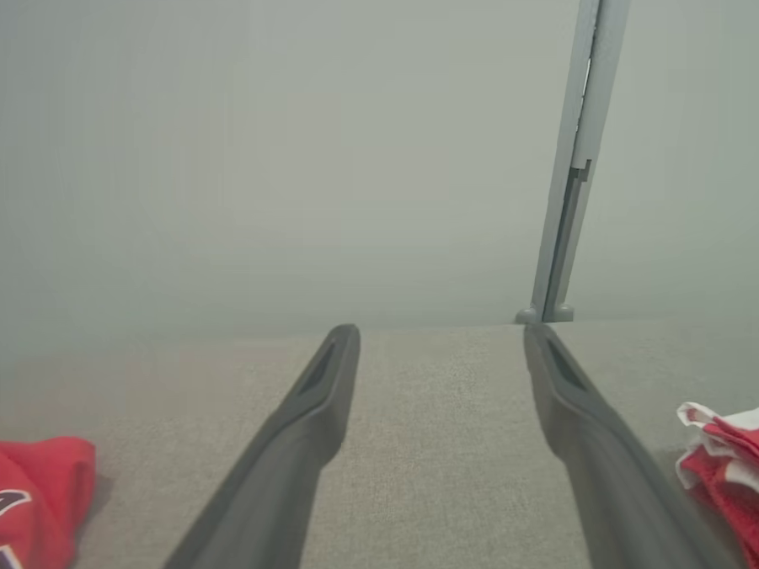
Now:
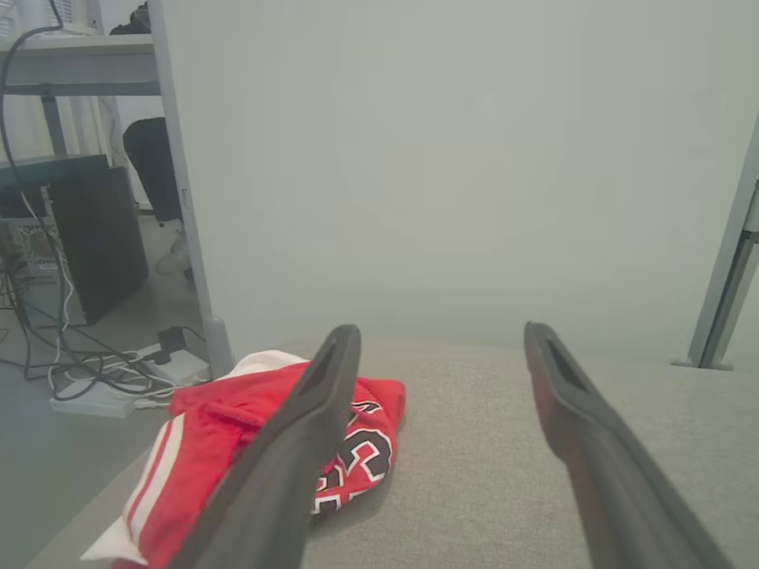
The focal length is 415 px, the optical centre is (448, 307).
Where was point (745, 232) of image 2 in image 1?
[573, 170]
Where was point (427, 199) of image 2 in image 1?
[195, 149]
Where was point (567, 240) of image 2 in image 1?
[387, 191]
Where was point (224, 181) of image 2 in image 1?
out of view
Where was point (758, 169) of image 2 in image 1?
[579, 99]
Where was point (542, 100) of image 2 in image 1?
[326, 11]
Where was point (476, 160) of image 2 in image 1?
[252, 93]
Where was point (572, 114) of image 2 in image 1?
[367, 30]
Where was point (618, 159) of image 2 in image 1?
[431, 89]
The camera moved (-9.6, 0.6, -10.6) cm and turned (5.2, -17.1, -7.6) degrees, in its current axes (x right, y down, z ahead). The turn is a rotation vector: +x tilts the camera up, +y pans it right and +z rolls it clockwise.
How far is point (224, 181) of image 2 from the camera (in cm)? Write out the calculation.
In image 1: out of view, so can't triangulate
Estimated depth ≈ 75.6 cm
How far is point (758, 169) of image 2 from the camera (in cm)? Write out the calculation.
In image 1: (579, 99)
Lens distortion: too large to triangulate
Estimated depth ≈ 65.4 cm
